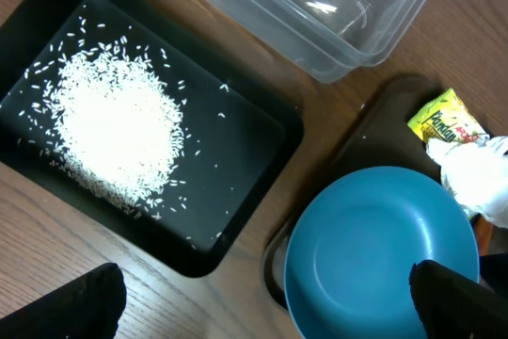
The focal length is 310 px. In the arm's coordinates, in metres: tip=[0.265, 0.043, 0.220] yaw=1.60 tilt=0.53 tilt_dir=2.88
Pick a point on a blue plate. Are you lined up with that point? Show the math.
Blue plate: pixel (383, 221)
Going straight down, the gripper lands at: (228, 211)
Error right in the picture ≈ 0.172 m
Error up in the picture ≈ -0.011 m
Picture right, in the arm's axes = (cos(yaw), sin(yaw)) = (cos(1.60), sin(1.60)) = (-0.029, 1.000)
Picture up, in the arm's axes = (-sin(yaw), cos(yaw)) = (-1.000, -0.029)
Move = error right × picture right + error up × picture up = 0.172 × (-0.029, 1.000) + (-0.011) × (-1.000, -0.029) = (0.006, 0.172) m
Goal = tip + move = (0.265, 0.043) + (0.006, 0.172) = (0.271, 0.215) m
Length of the move = √(0.006² + 0.172²) = 0.172 m
Lined up (within 0.02 m)? 0.172 ≥ 0.02, so no
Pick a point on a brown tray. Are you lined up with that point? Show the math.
Brown tray: pixel (383, 144)
Going straight down, the gripper lands at: (228, 211)
Error right in the picture ≈ 0.173 m
Error up in the picture ≈ 0.076 m
Picture right, in the arm's axes = (cos(yaw), sin(yaw)) = (cos(1.60), sin(1.60)) = (-0.029, 1.000)
Picture up, in the arm's axes = (-sin(yaw), cos(yaw)) = (-1.000, -0.029)
Move = error right × picture right + error up × picture up = 0.173 × (-0.029, 1.000) + 0.076 × (-1.000, -0.029) = (-0.081, 0.171) m
Goal = tip + move = (0.265, 0.043) + (-0.081, 0.171) = (0.184, 0.214) m
Length of the move = √((-0.081)² + 0.171²) = 0.189 m
Lined up (within 0.02 m)? 0.189 ≥ 0.02, so no
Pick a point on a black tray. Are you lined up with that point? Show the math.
Black tray: pixel (246, 142)
Going straight down, the gripper lands at: (228, 211)
Error right in the picture ≈ 0.017 m
Error up in the picture ≈ 0.073 m
Picture right, in the arm's axes = (cos(yaw), sin(yaw)) = (cos(1.60), sin(1.60)) = (-0.029, 1.000)
Picture up, in the arm's axes = (-sin(yaw), cos(yaw)) = (-1.000, -0.029)
Move = error right × picture right + error up × picture up = 0.017 × (-0.029, 1.000) + 0.073 × (-1.000, -0.029) = (-0.073, 0.015) m
Goal = tip + move = (0.265, 0.043) + (-0.073, 0.015) = (0.192, 0.058) m
Length of the move = √((-0.073)² + 0.015²) = 0.075 m
Lined up (within 0.02 m)? 0.075 ≥ 0.02, so no
